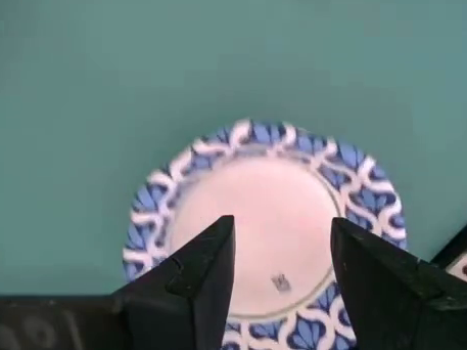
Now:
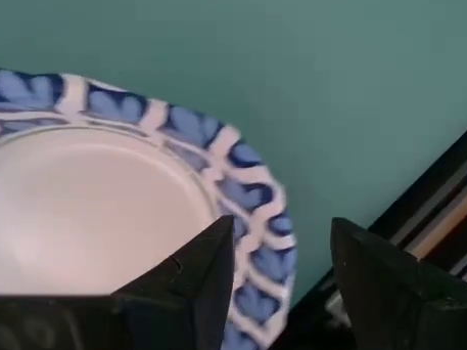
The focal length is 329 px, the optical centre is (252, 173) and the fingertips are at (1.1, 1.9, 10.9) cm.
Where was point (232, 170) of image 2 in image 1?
[369, 183]
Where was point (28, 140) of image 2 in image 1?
[233, 163]
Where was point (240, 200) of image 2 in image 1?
[371, 204]
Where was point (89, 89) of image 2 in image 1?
[297, 131]
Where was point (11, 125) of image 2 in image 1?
[240, 154]
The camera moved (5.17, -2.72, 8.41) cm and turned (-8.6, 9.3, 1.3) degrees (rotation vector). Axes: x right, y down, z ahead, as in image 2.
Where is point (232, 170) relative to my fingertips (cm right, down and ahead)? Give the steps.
Same point in image 1: (369, 183)
Lens distortion: small
Without the rotation = (369, 183) rotated by (8.6, -9.3, -1.3) degrees = (312, 132)
Shift in x = 312 - 232 = 80 px
Pixels from centre = 312 - 252 = 60 px
Depth = (focal length * move right - pixels from centre * move ahead) / shift = (329 * 5.17 - 60 * 8.41) / 80 = (1700.93 - 504.6) / 80 = 1196.33 / 80 = 15.0 cm
Right of the camera = (x - centre x) * depth / focal length = (232 - 252) * 15.0 / 329 = -0.9 cm
Down from the camera = (y - centre y) * depth / focal length = (170 - 173) * 15.0 / 329 = -0.1 cm
From the fingertips = (right, down, depth) - fingertips = (-0.9, -0.1, 15.0) - (1.1, 1.9, 10.9) = (-2.0, -2.0, 4.1) cm
Would the fingertips close on that exact spot? no
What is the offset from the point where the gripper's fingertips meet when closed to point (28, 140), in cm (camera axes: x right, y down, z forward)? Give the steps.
Same point in image 1: (233, 163)
Lens distortion: small
Without the rotation = (233, 163) rotated by (8.6, -9.3, -1.3) degrees = (177, 113)
Shift in x = 177 - 28 = 149 px
Pixels from centre = 177 - 252 = -75 px
Depth = (focal length * move right - pixels from centre * move ahead) / shift = (329 * 5.17 - (-75) * 8.41) / 149 = (1700.93 - (-630.75)) / 149 = 2331.68 / 149 = 15.6 cm
Right of the camera ≈ -10.8 cm
Down from the camera ≈ -1.5 cm
From the fingertips = (right, down, depth) - fingertips = (-10.8, -1.5, 15.6) - (1.1, 1.9, 10.9) = (-11.9, -3.4, 4.7) cm
Would the fingertips close on that exact spot? no
